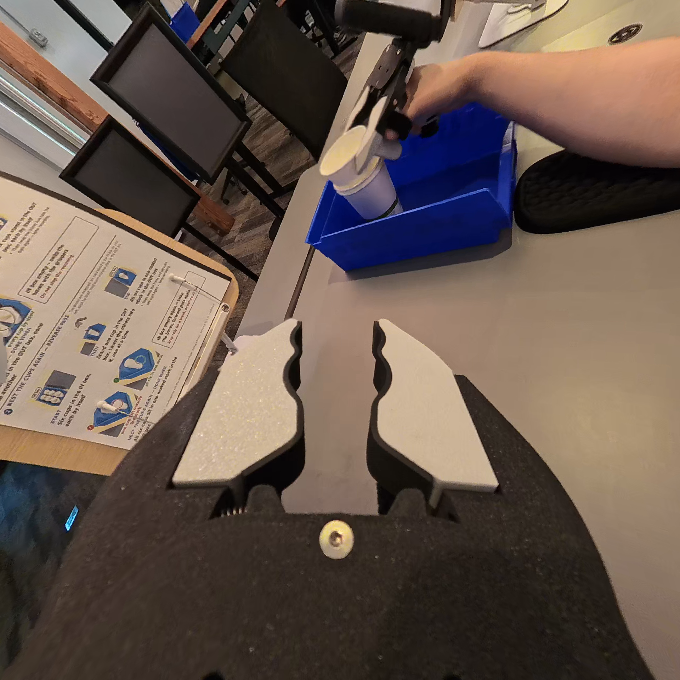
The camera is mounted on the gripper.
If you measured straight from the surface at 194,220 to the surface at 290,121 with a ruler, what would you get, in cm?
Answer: Around 347.0 cm.
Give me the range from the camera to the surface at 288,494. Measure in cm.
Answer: Around 41.1 cm.
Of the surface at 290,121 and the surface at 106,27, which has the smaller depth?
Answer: The surface at 290,121.
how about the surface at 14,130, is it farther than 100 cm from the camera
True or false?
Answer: True.
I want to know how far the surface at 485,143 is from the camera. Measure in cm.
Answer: Around 45.3 cm.
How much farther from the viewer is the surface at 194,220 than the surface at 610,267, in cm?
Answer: Around 361.0 cm.
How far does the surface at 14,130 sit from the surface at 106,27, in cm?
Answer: Around 227.2 cm.
